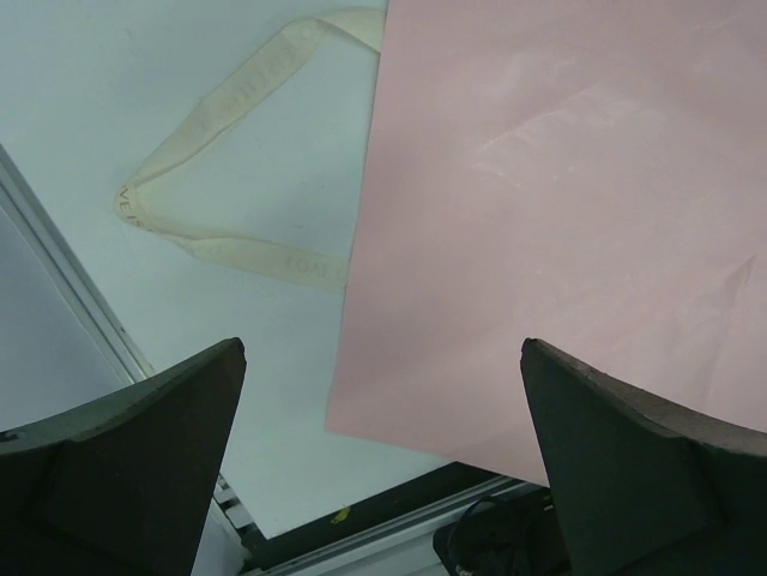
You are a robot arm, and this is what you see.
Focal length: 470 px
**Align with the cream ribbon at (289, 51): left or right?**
left

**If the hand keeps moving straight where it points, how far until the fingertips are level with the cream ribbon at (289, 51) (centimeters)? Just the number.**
24

